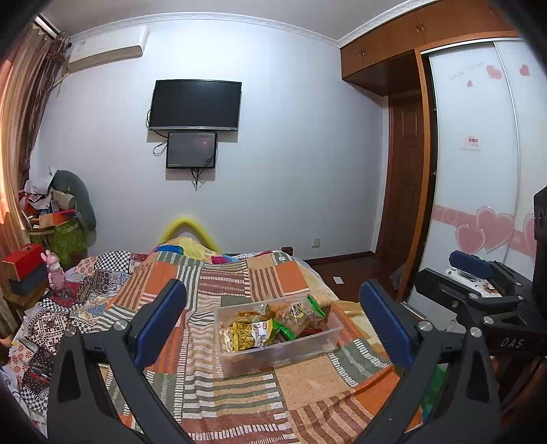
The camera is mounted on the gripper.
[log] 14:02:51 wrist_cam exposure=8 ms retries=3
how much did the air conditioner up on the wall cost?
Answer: i can't tell its price from a photo.
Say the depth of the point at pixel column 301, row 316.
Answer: The distance from the camera to the point at pixel column 301, row 316 is 0.38 m.
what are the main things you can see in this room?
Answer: bed, bin of packets, two wall screens, air conditioner, wardrobe, curtains
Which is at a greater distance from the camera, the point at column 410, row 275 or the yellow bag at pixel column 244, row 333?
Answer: Of the point at column 410, row 275 and the yellow bag at pixel column 244, row 333, the one with the larger depth is the point at column 410, row 275.
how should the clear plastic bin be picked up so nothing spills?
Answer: grip both sides and keep it level
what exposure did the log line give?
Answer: the log gives an exposure of 8 ms.
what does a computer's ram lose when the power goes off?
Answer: the data stored in it
